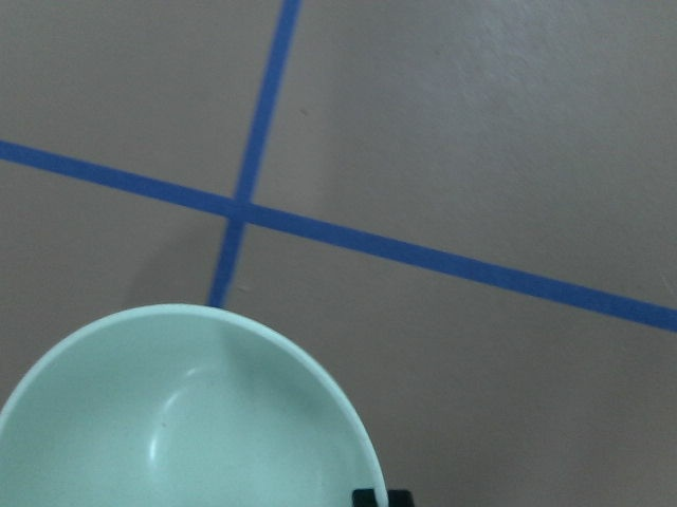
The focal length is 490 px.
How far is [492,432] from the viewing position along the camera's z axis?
0.707ft

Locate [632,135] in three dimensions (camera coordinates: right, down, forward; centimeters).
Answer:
(13.2, -5.2, 21.8)

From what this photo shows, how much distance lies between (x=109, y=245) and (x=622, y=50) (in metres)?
0.255

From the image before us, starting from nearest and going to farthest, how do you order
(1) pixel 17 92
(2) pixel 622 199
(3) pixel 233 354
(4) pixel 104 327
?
(4) pixel 104 327
(3) pixel 233 354
(2) pixel 622 199
(1) pixel 17 92

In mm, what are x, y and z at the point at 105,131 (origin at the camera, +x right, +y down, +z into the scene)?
(-114, -59, 238)

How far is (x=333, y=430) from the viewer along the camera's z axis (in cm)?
18.8

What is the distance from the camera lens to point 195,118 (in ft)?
0.769

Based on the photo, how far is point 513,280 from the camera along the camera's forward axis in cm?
21.8

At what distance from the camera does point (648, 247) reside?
215mm

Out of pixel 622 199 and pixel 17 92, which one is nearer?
pixel 622 199

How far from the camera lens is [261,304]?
0.744ft

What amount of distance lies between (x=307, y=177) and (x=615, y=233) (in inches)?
5.53

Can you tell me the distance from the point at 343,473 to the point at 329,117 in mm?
154

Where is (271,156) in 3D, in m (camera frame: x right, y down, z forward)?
(-0.032, -0.045, 0.230)

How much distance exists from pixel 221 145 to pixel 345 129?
0.059 metres

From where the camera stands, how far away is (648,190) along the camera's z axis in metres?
0.217

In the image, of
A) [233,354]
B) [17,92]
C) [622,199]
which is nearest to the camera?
[233,354]

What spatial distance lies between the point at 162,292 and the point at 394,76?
0.149 meters

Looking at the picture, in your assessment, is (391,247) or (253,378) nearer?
(253,378)

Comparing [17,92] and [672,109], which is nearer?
[672,109]

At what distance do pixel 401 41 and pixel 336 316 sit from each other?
0.132 m

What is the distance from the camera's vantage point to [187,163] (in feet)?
0.766

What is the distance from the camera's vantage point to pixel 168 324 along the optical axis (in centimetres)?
18.2
